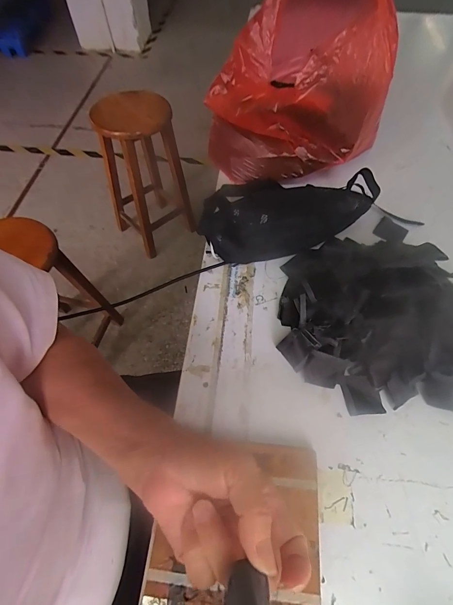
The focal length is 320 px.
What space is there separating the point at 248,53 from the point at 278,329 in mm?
576

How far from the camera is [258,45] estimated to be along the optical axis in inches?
24.90

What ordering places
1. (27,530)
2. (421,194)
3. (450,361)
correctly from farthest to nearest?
(421,194)
(450,361)
(27,530)

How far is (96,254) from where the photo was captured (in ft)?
5.187

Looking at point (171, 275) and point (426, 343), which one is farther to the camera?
point (171, 275)

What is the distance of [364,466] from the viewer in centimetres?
39.4

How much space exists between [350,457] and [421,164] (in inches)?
25.82

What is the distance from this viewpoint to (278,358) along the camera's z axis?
1.533 feet

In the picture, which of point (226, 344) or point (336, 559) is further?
point (226, 344)

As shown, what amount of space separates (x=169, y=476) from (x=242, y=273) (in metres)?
0.390

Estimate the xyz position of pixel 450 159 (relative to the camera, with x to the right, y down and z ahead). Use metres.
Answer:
(0.508, -0.323, 0.720)

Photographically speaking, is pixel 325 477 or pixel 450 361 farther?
pixel 450 361

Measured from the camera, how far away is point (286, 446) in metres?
0.399

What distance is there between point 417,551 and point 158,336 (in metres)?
1.139

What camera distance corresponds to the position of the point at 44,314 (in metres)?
0.298

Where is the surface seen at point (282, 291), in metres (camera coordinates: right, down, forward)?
(0.093, -0.018, 0.530)

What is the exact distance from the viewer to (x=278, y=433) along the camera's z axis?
1.347 ft

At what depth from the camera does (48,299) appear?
30.3 cm

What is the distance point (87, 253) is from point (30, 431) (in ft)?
4.861

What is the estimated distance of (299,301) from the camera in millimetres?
473

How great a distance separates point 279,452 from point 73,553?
0.771 ft

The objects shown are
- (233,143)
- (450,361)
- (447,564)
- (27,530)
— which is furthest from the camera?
(233,143)

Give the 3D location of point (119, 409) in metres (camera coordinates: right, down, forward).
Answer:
(-0.085, 0.085, 0.253)
